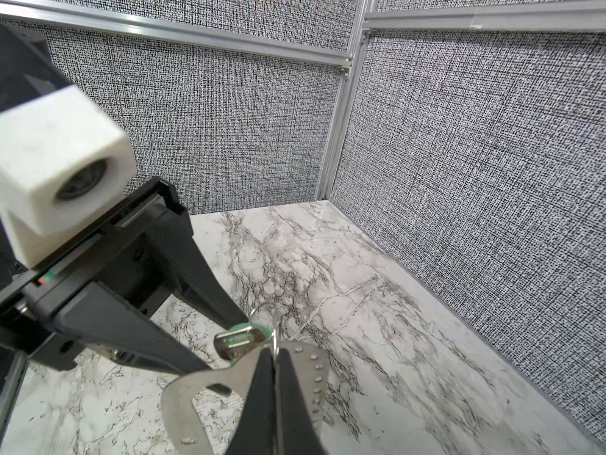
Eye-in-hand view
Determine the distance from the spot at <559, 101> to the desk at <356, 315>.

Roughly 17.6 in in a straight line.

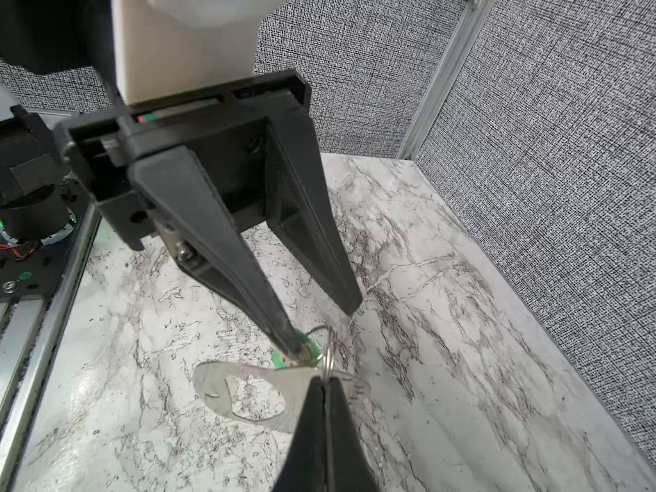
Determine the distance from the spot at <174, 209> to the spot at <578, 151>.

Roughly 25.3 in in a straight line.

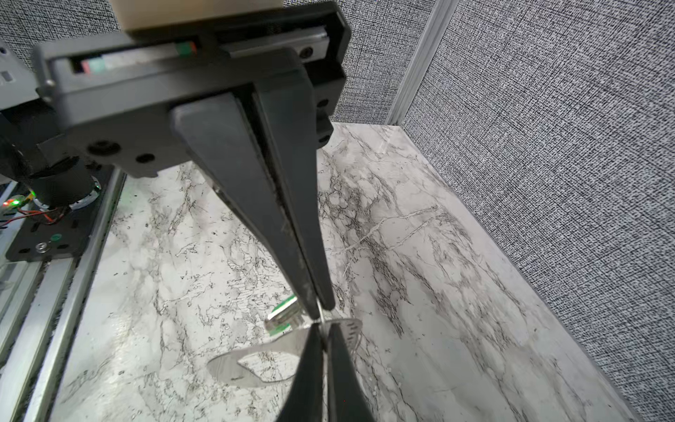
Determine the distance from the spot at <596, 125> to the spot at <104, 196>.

Roughly 32.2 in in a straight line.

